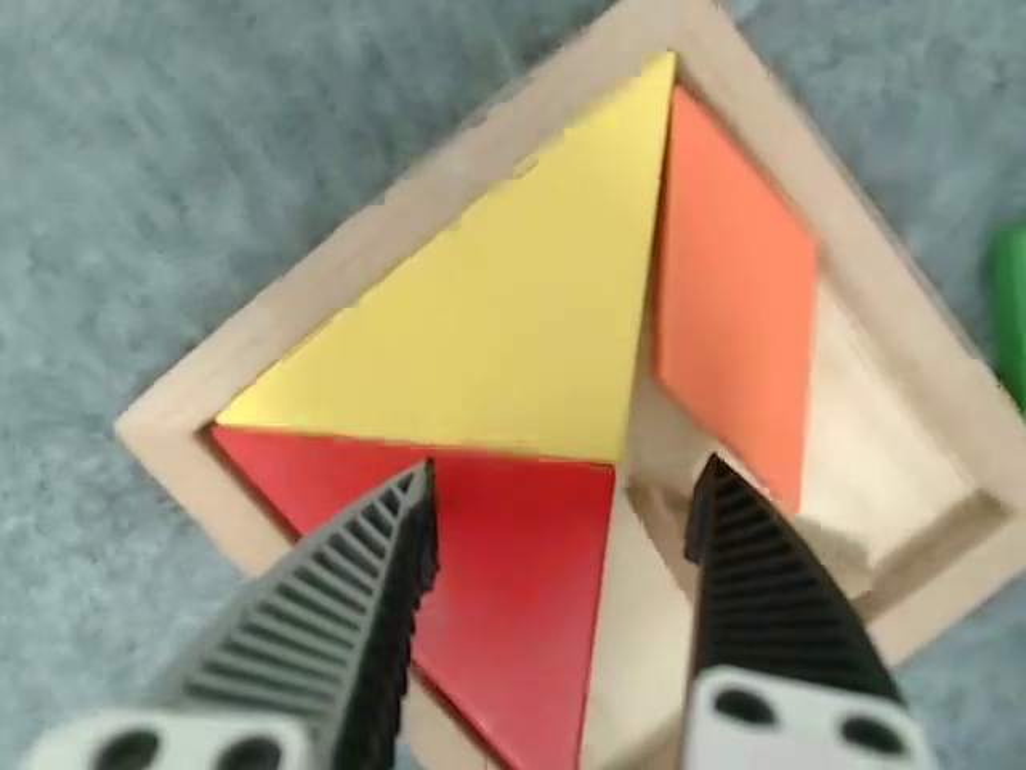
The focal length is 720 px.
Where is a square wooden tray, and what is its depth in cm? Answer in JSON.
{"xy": [167, 432], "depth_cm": 12.2}
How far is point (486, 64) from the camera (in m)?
0.12
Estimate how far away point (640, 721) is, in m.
0.14
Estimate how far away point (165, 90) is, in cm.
12.2
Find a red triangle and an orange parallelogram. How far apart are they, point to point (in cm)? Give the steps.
Red triangle: pixel (513, 595), depth ~ 12.8 cm
Orange parallelogram: pixel (731, 305), depth ~ 12.1 cm
Difference across the image ~ 6.2 cm
Depth difference = 12.8 - 12.1 = 0.7 cm
Total distance = sqrt(difference across the image**2 + depth difference**2) = sqrt(6.2**2 + 0.7**2) = 6.2 cm
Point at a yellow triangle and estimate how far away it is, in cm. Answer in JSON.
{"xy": [480, 331], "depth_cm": 12.1}
